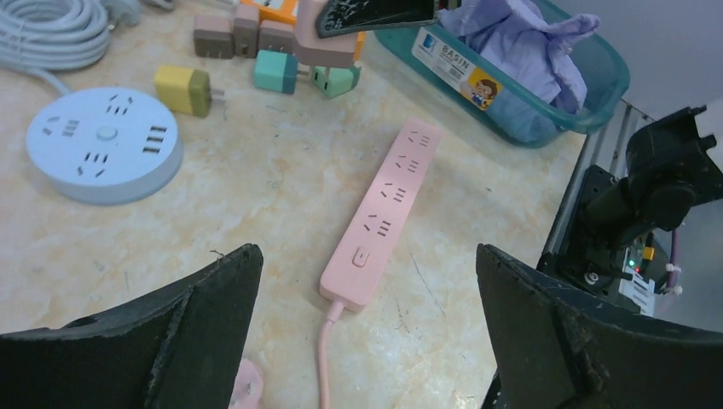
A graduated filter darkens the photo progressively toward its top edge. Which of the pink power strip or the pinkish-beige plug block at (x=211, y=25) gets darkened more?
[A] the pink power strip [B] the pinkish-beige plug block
B
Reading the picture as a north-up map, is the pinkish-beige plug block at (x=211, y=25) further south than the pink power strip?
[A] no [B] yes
A
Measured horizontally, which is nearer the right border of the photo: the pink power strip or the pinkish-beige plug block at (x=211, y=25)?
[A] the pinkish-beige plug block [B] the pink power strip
B
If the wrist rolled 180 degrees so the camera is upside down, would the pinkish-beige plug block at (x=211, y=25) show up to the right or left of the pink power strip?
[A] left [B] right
B
